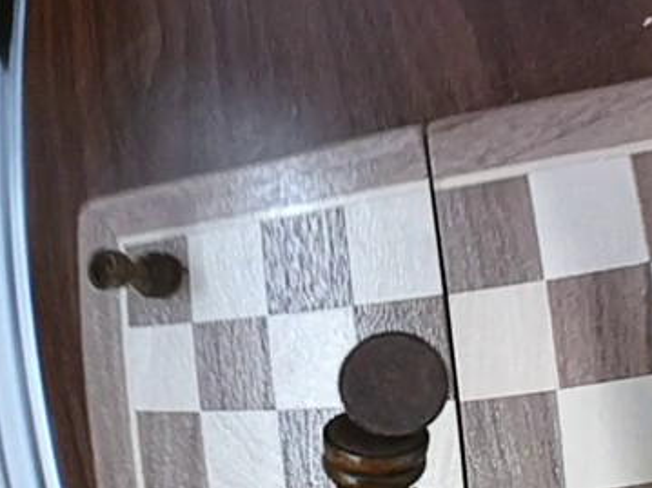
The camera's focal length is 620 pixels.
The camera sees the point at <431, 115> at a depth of 20.7 cm.
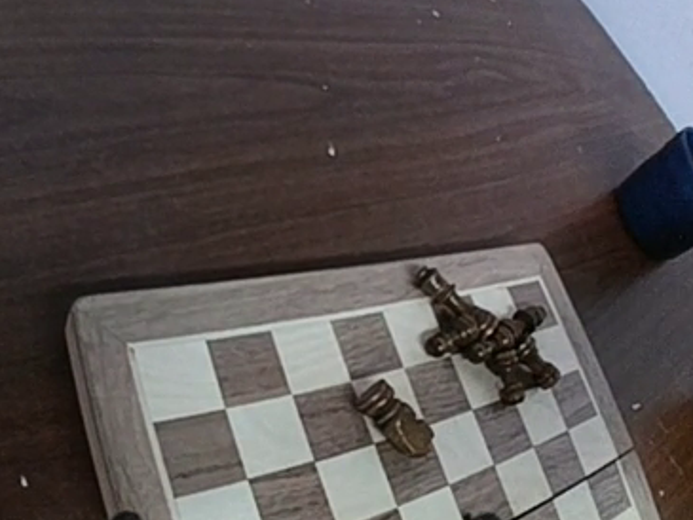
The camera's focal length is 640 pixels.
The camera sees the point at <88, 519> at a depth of 22.2 cm.
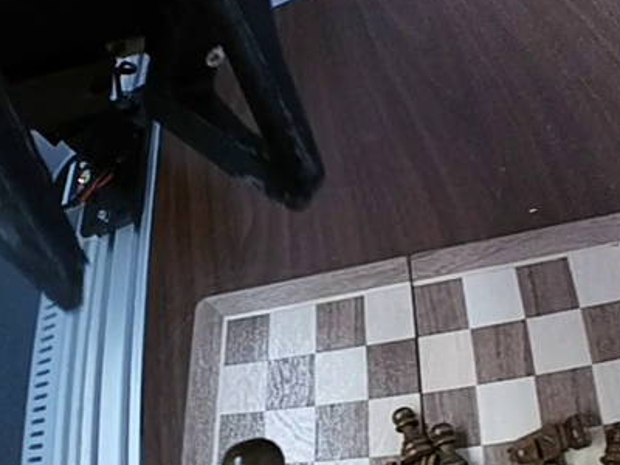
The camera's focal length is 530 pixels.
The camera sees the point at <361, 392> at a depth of 26.5 cm.
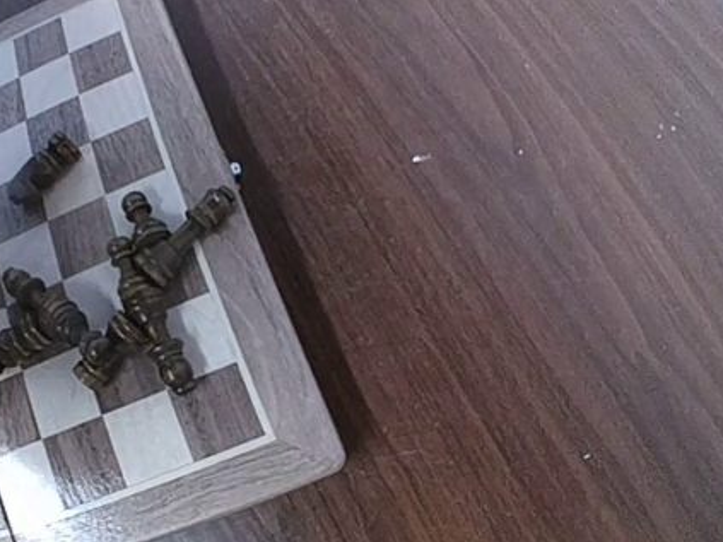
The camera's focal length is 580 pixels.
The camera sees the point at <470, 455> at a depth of 23.7 cm.
